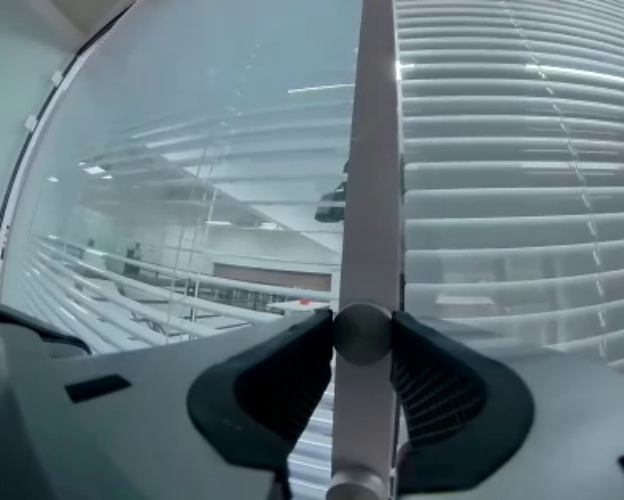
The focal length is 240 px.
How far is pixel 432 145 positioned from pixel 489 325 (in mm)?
125

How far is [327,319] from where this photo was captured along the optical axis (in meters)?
0.113

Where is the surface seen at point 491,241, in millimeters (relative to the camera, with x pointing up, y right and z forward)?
(1, 109, 124)

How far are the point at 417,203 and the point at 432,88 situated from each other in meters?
0.104

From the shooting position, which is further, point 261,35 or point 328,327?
point 261,35

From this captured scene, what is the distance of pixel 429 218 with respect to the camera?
0.138 metres

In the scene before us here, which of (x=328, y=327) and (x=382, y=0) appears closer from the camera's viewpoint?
(x=328, y=327)

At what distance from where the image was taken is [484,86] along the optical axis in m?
0.133

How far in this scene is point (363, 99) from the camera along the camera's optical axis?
153 millimetres

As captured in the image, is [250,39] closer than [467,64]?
No

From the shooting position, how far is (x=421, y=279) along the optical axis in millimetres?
136

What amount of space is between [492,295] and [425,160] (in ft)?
0.324

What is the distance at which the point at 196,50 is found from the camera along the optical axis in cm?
30.2

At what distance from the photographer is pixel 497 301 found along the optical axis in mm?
120

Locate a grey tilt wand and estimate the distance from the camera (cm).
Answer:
(363, 335), 11.6 cm

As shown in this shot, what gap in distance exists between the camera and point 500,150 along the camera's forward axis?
126mm

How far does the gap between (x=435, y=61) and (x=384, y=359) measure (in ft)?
0.761

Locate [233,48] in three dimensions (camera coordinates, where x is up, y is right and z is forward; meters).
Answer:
(0.274, -0.126, 0.265)
